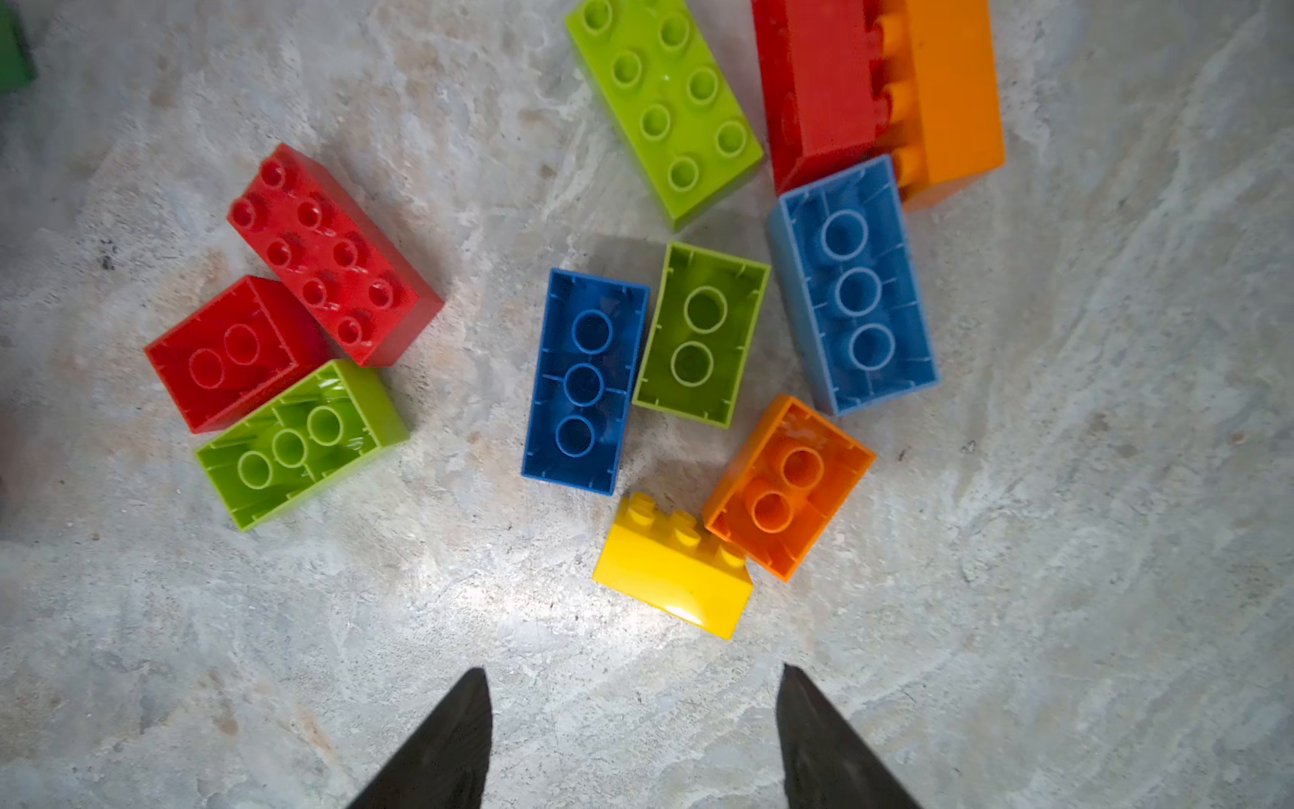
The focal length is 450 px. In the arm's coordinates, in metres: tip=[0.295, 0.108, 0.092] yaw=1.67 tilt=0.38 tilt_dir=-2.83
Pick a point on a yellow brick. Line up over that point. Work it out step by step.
Yellow brick: at (667, 563)
Going straight down, the gripper lands at: (643, 582)
Error right in the image: about 0.008 m
Error up in the image: about 0.006 m
Image right, in the arm's axes = (cos(yaw), sin(yaw)) = (cos(1.67), sin(1.67)) = (-0.099, 0.995)
Image up, in the arm's axes = (-sin(yaw), cos(yaw)) = (-0.995, -0.099)
Move = error right * image right + error up * image up = 0.008 * (-0.099, 0.995) + 0.006 * (-0.995, -0.099) = (-0.007, 0.007) m
New position = tip + move = (0.295, 0.108) + (-0.007, 0.007) = (0.288, 0.115) m
Length of the move = sqrt((-0.007)^2 + 0.007^2) = 0.010 m
Already lined up (within 0.02 m)? 0.010 < 0.02, so yes
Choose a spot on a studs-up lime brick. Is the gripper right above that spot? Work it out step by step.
Studs-up lime brick: at (640, 43)
Going straight down, the gripper lands at: (643, 582)
Error right in the image: about -0.002 m
Error up in the image: about 0.151 m
Image right, in the arm's axes = (cos(yaw), sin(yaw)) = (cos(1.67), sin(1.67)) = (-0.099, 0.995)
Image up, in the arm's axes = (-sin(yaw), cos(yaw)) = (-0.995, -0.099)
Move = error right * image right + error up * image up = -0.002 * (-0.099, 0.995) + 0.151 * (-0.995, -0.099) = (-0.150, -0.017) m
New position = tip + move = (0.295, 0.108) + (-0.150, -0.017) = (0.145, 0.091) m
Length of the move = sqrt((-0.150)^2 + (-0.017)^2) = 0.151 m
Lined up (within 0.02 m)? 0.151 >= 0.02, so no
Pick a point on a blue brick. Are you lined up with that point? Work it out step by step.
Blue brick: at (838, 231)
Going straight down, the gripper lands at: (643, 582)
Error right in the image: about 0.058 m
Error up in the image: about 0.102 m
Image right, in the arm's axes = (cos(yaw), sin(yaw)) = (cos(1.67), sin(1.67)) = (-0.099, 0.995)
Image up, in the arm's axes = (-sin(yaw), cos(yaw)) = (-0.995, -0.099)
Move = error right * image right + error up * image up = 0.058 * (-0.099, 0.995) + 0.102 * (-0.995, -0.099) = (-0.107, 0.048) m
New position = tip + move = (0.295, 0.108) + (-0.107, 0.048) = (0.188, 0.156) m
Length of the move = sqrt((-0.107)^2 + 0.048^2) = 0.117 m
Lined up (within 0.02 m)? 0.117 >= 0.02, so no
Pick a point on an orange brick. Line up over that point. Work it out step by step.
Orange brick: at (797, 467)
Going straight down, the gripper lands at: (643, 582)
Error right in the image: about 0.051 m
Error up in the image: about 0.033 m
Image right, in the arm's axes = (cos(yaw), sin(yaw)) = (cos(1.67), sin(1.67)) = (-0.099, 0.995)
Image up, in the arm's axes = (-sin(yaw), cos(yaw)) = (-0.995, -0.099)
Move = error right * image right + error up * image up = 0.051 * (-0.099, 0.995) + 0.033 * (-0.995, -0.099) = (-0.038, 0.047) m
New position = tip + move = (0.295, 0.108) + (-0.038, 0.047) = (0.257, 0.155) m
Length of the move = sqrt((-0.038)^2 + 0.047^2) = 0.060 m
Already lined up (within 0.02 m)? 0.060 >= 0.02, so no
